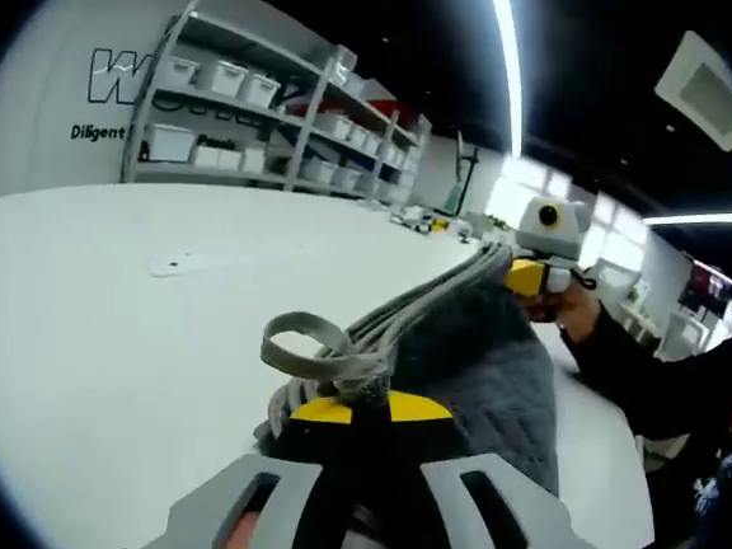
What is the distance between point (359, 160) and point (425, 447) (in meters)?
4.24

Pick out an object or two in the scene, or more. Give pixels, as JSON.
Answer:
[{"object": "white table", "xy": [107, 313]}, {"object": "grey towel", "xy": [463, 351]}]

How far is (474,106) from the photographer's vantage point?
3.89 metres

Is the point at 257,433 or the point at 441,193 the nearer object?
the point at 257,433

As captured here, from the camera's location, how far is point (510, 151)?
4.79 meters

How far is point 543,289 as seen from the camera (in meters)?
0.21

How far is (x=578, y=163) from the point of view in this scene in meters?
3.81

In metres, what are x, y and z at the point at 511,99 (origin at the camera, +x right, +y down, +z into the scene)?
(1.816, -2.178, 2.471)

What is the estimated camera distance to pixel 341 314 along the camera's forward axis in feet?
0.94

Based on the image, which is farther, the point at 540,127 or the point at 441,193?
the point at 441,193

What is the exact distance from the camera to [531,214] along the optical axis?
0.27m

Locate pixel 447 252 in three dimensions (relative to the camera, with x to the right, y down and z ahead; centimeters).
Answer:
(28.0, -7.6, 88.8)

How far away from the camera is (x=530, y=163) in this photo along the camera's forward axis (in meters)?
4.66

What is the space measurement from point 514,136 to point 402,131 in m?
1.98

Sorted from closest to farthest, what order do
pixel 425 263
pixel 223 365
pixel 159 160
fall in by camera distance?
pixel 223 365 < pixel 425 263 < pixel 159 160

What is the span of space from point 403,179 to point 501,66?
2825mm

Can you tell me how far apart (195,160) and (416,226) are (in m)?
1.92

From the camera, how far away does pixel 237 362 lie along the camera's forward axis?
17.0 cm
